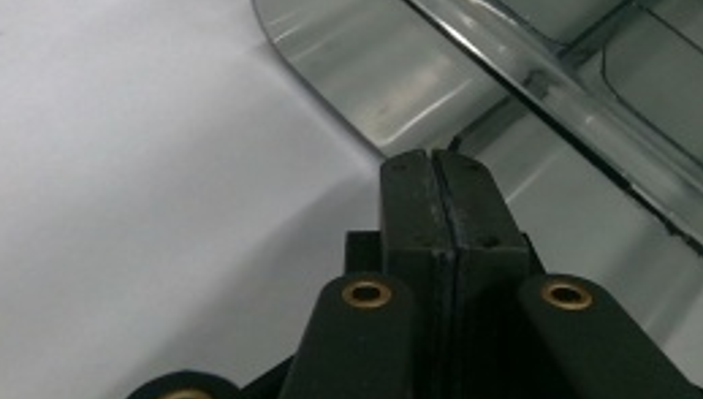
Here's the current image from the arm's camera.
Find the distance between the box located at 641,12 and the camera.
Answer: 172 millimeters.
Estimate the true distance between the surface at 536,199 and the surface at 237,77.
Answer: 74 millimeters.
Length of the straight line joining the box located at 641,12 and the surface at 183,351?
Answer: 159 millimeters.
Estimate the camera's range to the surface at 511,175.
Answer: 121 millimeters.
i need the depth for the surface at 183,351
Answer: 112 millimeters.
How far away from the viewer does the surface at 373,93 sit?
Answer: 125 millimeters.
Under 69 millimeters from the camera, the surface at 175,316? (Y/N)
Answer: N.
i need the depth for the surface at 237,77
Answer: 141 millimeters.
